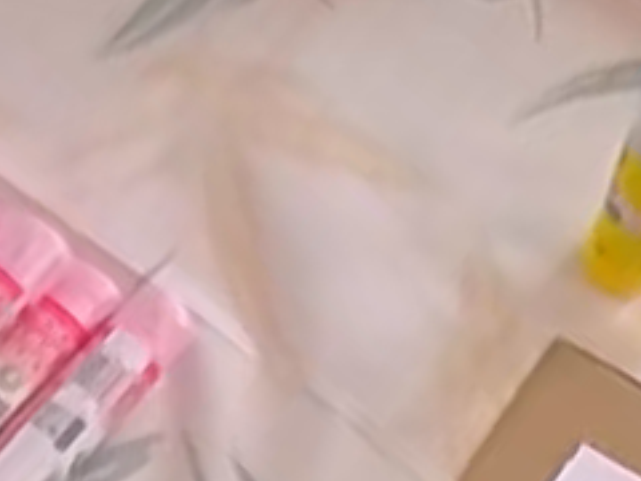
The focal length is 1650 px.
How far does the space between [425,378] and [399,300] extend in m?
0.033

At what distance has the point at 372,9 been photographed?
677 mm

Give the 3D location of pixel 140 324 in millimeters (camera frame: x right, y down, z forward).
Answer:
(-63, 29, 577)

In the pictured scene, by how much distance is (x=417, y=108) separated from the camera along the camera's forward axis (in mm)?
655

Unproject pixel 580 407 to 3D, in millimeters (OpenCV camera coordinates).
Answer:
(94, 60, 592)

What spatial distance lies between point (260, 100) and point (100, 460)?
0.163 meters

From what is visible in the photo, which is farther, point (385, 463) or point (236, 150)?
point (236, 150)

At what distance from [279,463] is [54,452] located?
0.078m

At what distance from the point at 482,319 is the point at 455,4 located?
0.144 meters

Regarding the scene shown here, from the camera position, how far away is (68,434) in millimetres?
554

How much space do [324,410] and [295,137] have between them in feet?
0.380

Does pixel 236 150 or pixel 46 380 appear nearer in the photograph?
pixel 46 380

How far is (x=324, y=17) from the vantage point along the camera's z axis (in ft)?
2.215

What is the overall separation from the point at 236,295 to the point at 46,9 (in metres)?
0.151

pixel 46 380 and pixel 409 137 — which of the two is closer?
pixel 46 380

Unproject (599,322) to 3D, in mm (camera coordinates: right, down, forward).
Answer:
(104, 30, 612)

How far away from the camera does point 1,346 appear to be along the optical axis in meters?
0.562

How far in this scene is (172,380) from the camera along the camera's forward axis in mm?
588

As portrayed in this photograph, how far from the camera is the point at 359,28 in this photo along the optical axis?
672mm

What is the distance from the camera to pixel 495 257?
624 millimetres

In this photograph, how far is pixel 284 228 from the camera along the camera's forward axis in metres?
0.623
